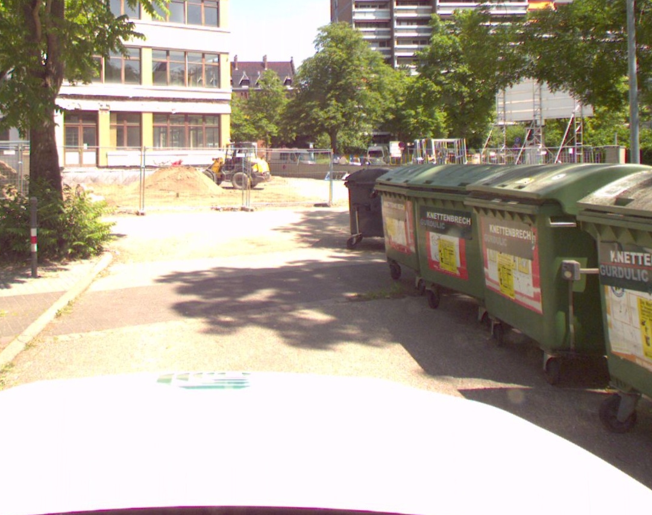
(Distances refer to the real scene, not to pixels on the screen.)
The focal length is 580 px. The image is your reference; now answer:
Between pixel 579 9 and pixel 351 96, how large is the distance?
1551 inches

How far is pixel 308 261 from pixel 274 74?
170 feet

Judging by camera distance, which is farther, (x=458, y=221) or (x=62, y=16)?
(x=62, y=16)

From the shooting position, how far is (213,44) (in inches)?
1481

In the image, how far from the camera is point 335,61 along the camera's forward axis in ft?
156

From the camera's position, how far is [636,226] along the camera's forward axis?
11.0 ft

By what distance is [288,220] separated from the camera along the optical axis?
16022 mm

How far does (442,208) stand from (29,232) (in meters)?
5.62

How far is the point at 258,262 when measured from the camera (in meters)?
9.19

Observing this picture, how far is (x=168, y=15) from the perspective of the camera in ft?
23.8

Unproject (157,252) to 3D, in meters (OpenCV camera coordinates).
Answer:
(-2.90, -0.03, 9.72)

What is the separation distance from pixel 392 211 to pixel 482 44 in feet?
29.1

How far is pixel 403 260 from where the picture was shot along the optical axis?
24.4 ft

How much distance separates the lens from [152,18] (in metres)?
6.88

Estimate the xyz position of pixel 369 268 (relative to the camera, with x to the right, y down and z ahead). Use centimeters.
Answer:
(52, 13, 880)

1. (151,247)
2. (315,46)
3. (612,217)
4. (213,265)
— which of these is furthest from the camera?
(315,46)

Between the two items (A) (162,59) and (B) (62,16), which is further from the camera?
(A) (162,59)

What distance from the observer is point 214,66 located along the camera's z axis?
125 feet

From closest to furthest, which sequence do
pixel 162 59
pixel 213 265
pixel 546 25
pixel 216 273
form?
pixel 216 273 → pixel 213 265 → pixel 546 25 → pixel 162 59

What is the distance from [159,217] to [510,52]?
9.72 m

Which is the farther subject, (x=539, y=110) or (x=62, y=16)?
(x=539, y=110)

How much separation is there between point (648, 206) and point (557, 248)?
1028 millimetres

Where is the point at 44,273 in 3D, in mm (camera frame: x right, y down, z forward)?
(-3771, 277, 7363)
